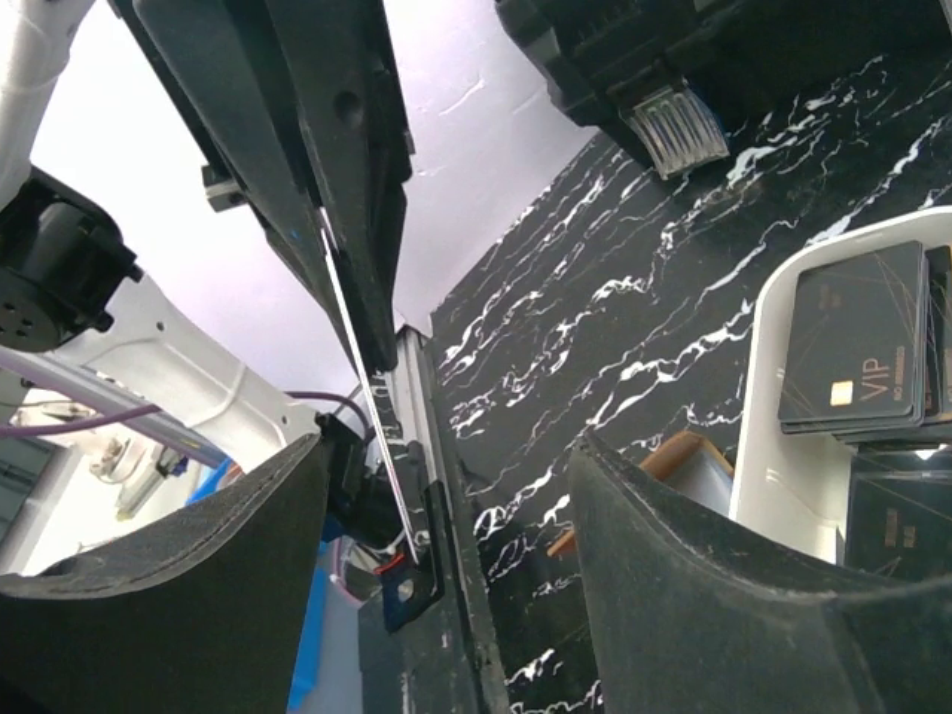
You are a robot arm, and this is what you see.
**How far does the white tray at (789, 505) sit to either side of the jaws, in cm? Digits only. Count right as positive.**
+15.7

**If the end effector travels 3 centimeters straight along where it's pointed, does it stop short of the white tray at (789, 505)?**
yes

